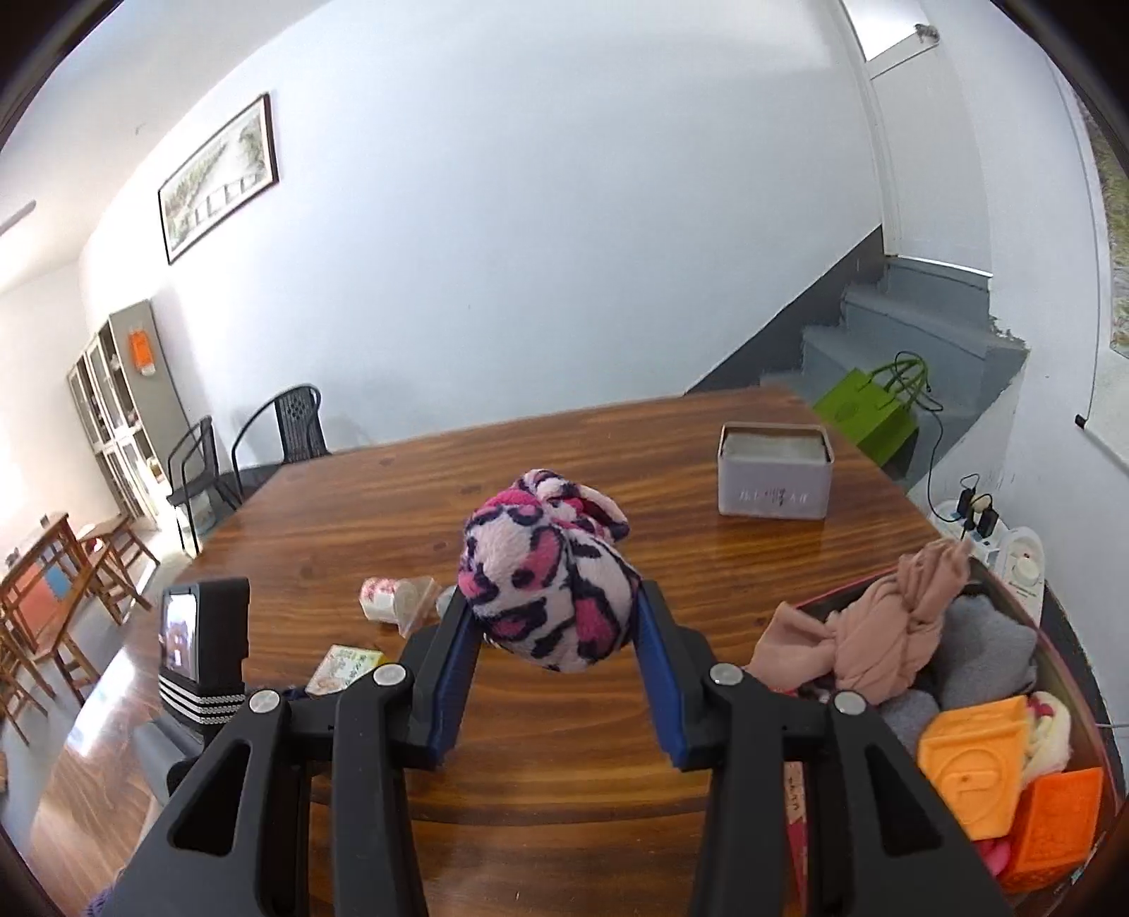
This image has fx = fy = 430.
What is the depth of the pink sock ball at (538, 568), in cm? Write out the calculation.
Real size ≈ 4.7 cm
Endpoints: (461, 560), (640, 580)
Apparent size = √((640 - 461)² + (580 - 560)²) = 180 px
Depth = focal length · real size / apparent size = 430 · 4.7 / 180 = 11.2 cm
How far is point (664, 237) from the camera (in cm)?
148.3
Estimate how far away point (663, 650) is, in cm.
8.5
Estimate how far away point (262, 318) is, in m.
1.903
